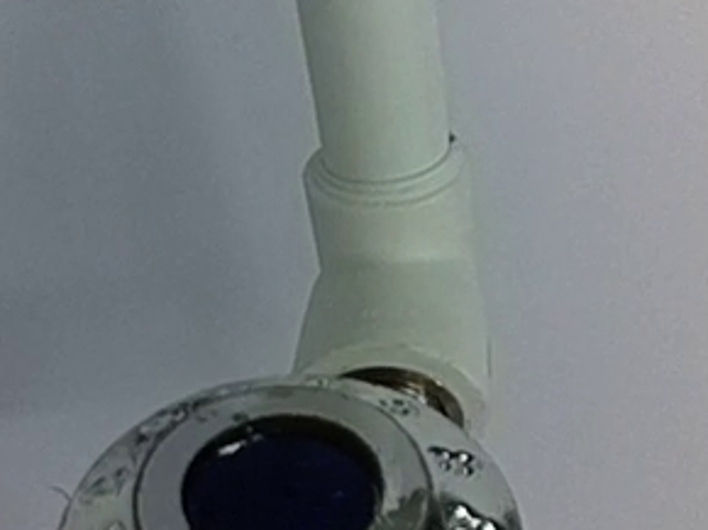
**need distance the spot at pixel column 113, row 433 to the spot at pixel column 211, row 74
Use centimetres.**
25.9 centimetres

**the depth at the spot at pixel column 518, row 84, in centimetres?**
48.0 centimetres

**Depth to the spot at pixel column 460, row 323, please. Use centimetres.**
16.0 centimetres

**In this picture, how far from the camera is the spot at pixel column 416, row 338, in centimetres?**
15.3 centimetres

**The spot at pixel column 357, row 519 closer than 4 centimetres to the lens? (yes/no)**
No

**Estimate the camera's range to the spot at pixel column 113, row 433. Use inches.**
22.3 inches

